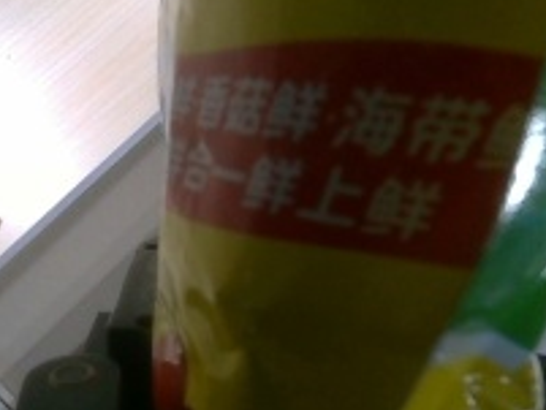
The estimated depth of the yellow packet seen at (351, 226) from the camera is 5.4 centimetres.
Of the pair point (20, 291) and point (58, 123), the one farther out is point (20, 291).
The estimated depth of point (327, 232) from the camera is 5.5 centimetres.
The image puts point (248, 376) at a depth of 5.8 centimetres.
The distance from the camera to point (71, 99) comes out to 46.8 centimetres.
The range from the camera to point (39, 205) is 59.9 centimetres.
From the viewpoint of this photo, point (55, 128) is 48.7 centimetres away.
